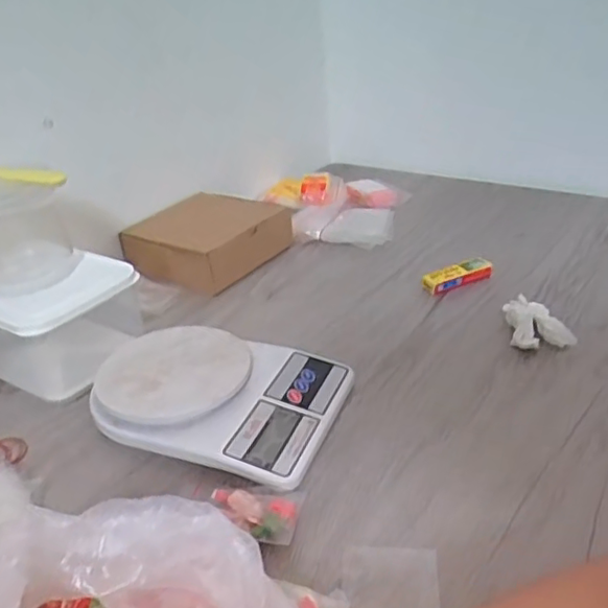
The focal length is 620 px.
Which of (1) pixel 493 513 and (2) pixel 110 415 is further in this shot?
(2) pixel 110 415

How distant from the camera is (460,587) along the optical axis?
0.38 m

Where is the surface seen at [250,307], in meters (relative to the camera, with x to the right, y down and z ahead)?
(-0.060, 0.004, 0.683)

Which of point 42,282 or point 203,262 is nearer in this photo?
point 42,282

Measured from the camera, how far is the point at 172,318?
2.209 ft

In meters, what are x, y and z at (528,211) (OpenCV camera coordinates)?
(0.304, -0.126, 0.837)

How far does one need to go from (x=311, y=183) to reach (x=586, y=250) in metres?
0.40

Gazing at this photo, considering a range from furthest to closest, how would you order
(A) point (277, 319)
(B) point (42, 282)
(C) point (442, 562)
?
(A) point (277, 319), (B) point (42, 282), (C) point (442, 562)

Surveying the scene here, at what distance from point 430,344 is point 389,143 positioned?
48.5 cm

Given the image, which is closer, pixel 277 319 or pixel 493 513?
pixel 493 513

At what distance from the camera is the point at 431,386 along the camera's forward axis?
21.29 inches

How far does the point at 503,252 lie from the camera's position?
0.72 metres

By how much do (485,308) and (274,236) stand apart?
278mm

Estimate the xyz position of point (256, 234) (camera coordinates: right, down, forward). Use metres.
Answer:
(-0.057, -0.083, 0.740)

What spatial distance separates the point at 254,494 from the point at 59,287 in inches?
11.20

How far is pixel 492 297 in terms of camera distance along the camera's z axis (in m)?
0.65

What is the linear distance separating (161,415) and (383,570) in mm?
209

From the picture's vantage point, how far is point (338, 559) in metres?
0.40

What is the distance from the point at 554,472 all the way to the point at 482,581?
0.360 feet

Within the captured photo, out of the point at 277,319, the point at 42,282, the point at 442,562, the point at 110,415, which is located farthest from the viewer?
the point at 277,319

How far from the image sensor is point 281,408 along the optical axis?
1.668ft

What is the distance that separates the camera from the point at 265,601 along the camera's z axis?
0.946 ft

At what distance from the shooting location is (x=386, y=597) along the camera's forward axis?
1.214 ft
